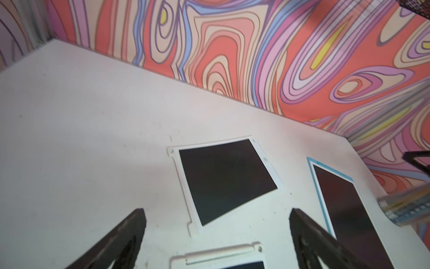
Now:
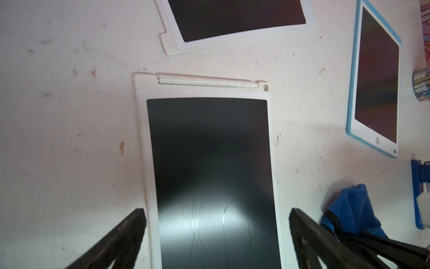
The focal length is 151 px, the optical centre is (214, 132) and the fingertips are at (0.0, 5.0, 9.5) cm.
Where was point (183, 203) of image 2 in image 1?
out of view
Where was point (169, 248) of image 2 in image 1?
out of view
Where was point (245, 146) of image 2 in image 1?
out of view
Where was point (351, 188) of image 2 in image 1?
out of view
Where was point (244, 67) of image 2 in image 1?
[242, 233]
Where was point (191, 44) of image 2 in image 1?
[206, 226]
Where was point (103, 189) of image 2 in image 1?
out of view
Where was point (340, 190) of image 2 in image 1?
out of view
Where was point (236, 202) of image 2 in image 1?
out of view
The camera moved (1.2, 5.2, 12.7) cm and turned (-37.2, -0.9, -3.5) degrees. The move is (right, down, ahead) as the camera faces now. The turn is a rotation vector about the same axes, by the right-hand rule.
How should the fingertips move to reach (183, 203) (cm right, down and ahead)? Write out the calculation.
Same point in image 1: out of view, so can't triangulate
Depth: about 14.8 cm
Right of the camera: about -3.1 cm
Down from the camera: about 6.5 cm
From the fingertips = (right, down, depth) - fingertips = (-3.1, 6.5, 14.8) - (0.0, 5.0, 9.5) = (-3.1, 1.5, 5.3) cm
Between the fingers? no
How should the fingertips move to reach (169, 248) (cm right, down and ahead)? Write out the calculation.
Same point in image 1: out of view, so can't triangulate
Depth: about 14.0 cm
Right of the camera: about -4.2 cm
Down from the camera: about 10.2 cm
From the fingertips = (right, down, depth) - fingertips = (-4.2, 10.2, 14.0) - (0.0, 5.0, 9.5) = (-4.2, 5.2, 4.5) cm
Between the fingers? no
